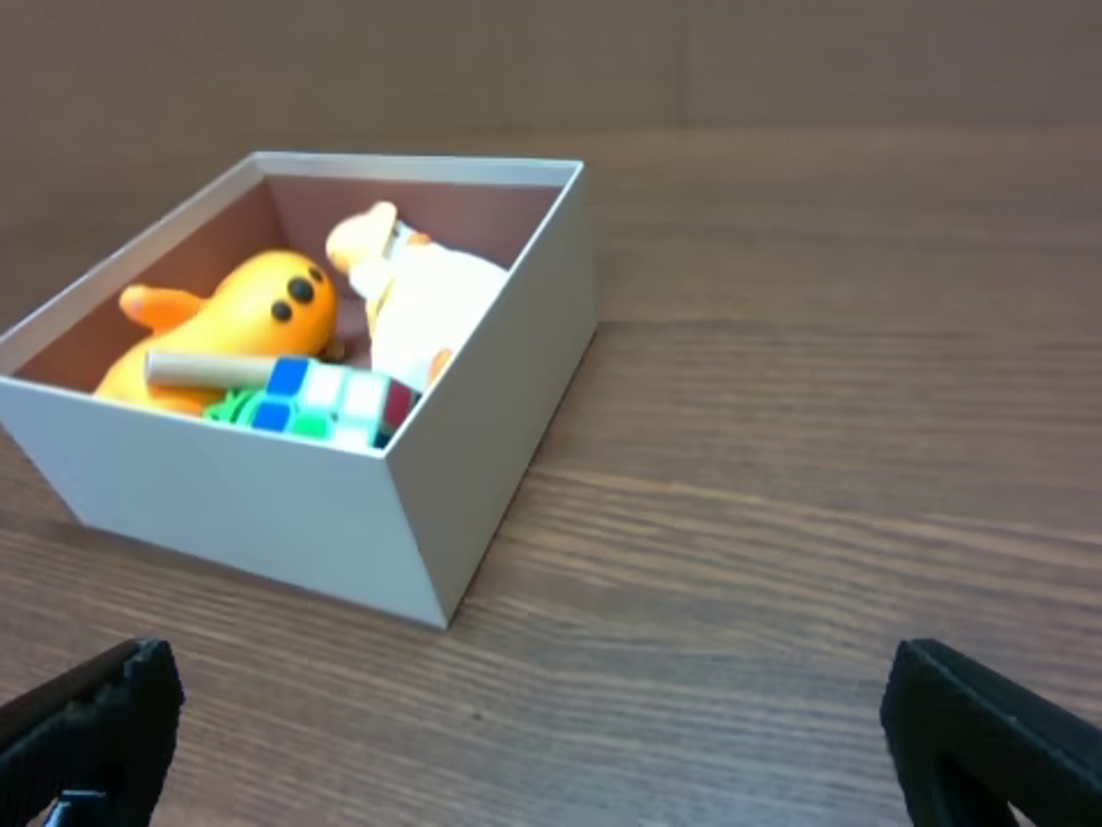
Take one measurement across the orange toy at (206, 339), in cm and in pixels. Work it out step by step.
Actual size ≈ 10.0 cm
Edge pixels: (118, 362), (336, 306)
Apparent size = √((336 − 118)² + (362 − 306)²) = 225 px
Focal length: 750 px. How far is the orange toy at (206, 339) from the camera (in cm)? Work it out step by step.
Distance = focal length × actual size / apparent size = 750 × 10.0 / 225 = 33.3 cm
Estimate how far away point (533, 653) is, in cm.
26.0
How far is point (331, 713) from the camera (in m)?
0.254
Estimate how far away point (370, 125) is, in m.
0.663
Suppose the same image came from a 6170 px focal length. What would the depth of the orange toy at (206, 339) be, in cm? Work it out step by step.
Distance = focal length × actual size / apparent size = 6170 × 10.0 / 225 = 274.2 cm
